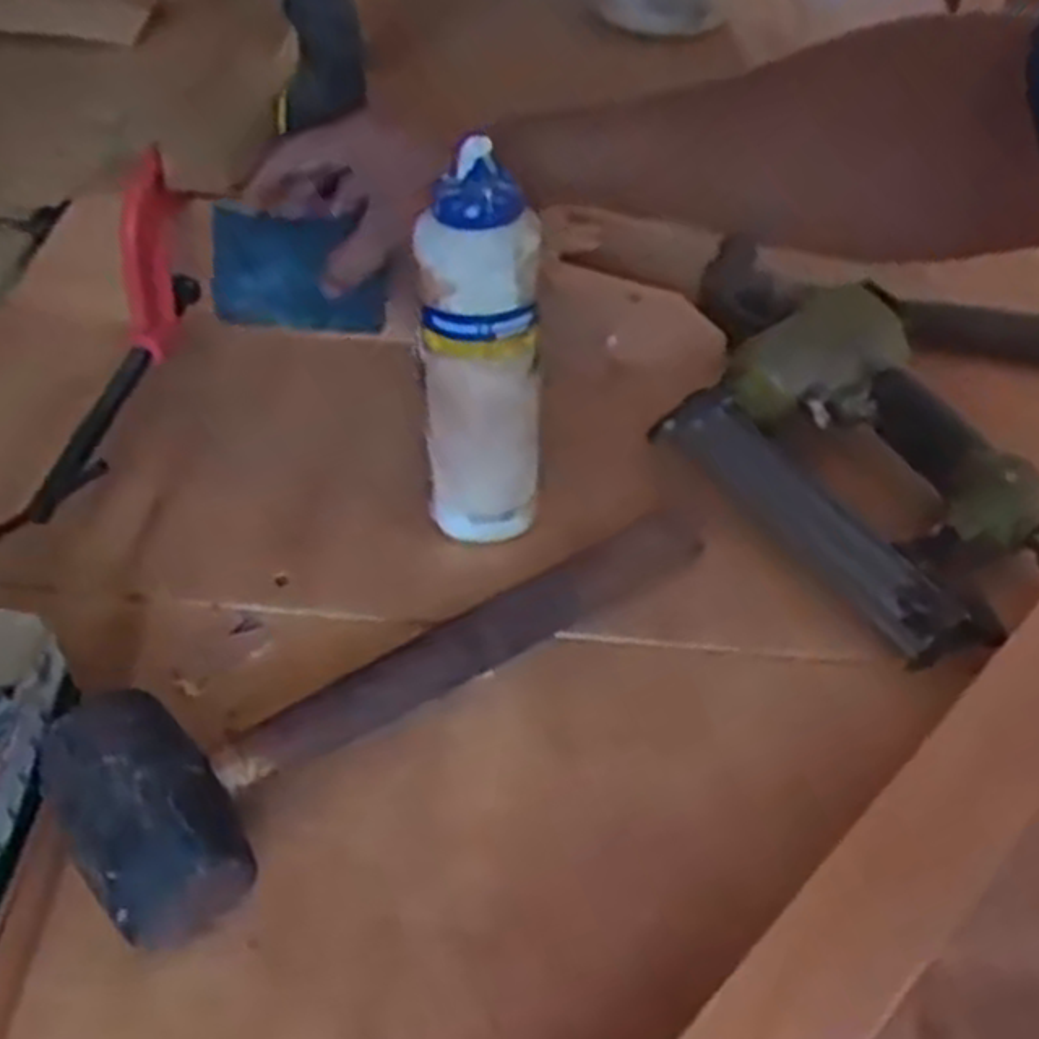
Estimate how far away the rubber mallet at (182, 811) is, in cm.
53.7
